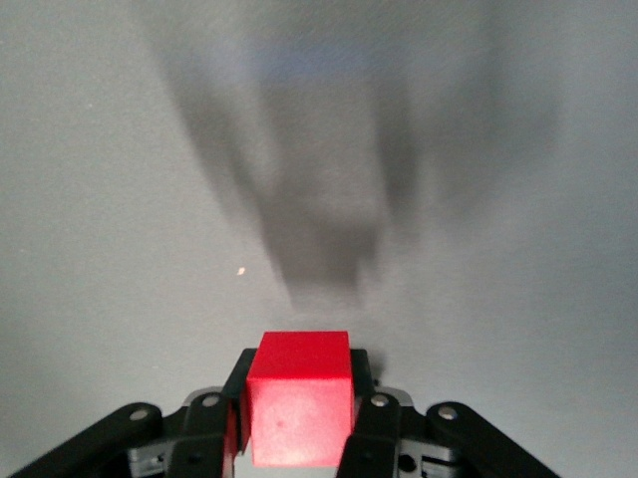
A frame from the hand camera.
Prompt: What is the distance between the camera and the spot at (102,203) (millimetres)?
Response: ~166 millimetres

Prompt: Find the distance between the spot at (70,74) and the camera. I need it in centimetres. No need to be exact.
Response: ~14 centimetres

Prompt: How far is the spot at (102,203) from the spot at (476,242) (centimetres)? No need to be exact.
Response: ~16 centimetres

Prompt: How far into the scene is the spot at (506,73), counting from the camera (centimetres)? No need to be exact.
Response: ~13 centimetres

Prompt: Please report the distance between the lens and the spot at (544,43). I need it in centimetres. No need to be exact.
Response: ~13 centimetres

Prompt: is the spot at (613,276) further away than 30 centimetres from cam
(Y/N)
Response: N

